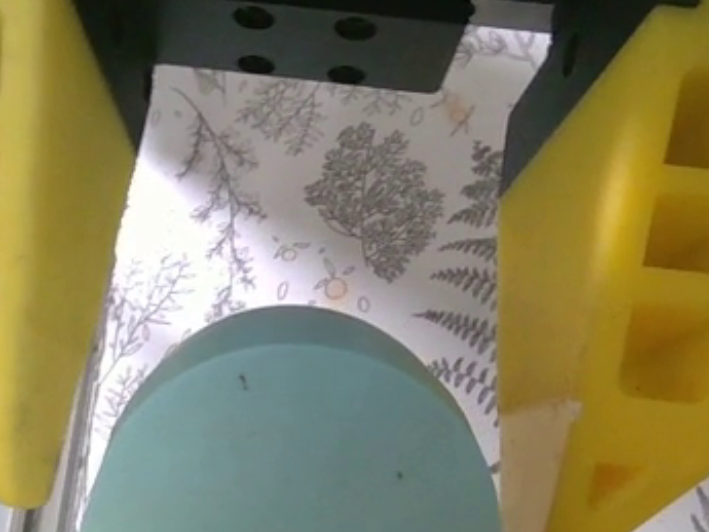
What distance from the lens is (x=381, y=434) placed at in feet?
0.239

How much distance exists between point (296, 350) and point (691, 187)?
0.139 feet

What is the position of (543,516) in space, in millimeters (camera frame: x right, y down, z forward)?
(20, 27, 90)

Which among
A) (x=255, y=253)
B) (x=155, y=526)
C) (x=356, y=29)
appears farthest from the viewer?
(x=255, y=253)

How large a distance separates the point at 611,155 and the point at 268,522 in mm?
49

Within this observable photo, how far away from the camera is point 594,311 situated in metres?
0.085

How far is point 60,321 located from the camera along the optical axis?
0.093m

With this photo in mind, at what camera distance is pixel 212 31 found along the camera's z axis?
125mm

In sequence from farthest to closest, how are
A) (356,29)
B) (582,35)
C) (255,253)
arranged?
(255,253) → (356,29) → (582,35)

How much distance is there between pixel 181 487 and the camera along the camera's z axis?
0.071m

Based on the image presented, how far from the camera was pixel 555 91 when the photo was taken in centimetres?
10.9

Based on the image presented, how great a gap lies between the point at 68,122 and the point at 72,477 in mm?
264

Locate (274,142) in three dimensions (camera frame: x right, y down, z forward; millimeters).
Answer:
(-37, -56, 369)

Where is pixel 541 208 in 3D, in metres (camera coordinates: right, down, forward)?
(0.024, -0.007, 0.108)

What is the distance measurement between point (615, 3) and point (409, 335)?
0.805 ft

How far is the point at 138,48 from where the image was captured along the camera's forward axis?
0.120 meters

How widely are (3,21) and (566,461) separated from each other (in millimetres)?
73

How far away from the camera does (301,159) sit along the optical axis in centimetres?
36.5

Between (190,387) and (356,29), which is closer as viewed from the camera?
(190,387)

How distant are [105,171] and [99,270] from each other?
1.4cm

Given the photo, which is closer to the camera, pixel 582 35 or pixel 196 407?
pixel 196 407

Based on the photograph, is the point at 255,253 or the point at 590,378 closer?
the point at 590,378

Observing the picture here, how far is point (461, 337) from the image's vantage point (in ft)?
1.080
